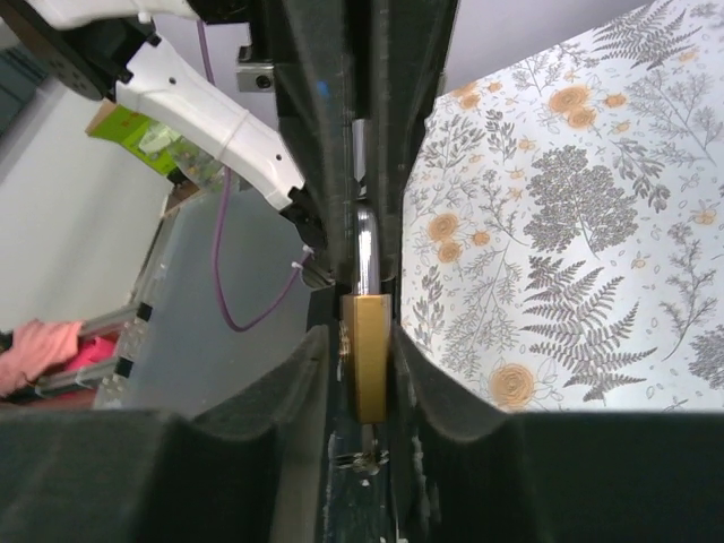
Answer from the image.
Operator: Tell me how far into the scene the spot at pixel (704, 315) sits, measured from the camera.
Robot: About 35.1 centimeters
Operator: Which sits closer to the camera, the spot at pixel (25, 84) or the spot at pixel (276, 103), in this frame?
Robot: The spot at pixel (276, 103)
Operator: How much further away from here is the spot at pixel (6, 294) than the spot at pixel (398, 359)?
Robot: About 176.0 centimeters
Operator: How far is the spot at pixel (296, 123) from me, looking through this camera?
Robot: About 16.2 centimeters
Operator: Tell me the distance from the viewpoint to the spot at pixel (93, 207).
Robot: About 225.8 centimeters
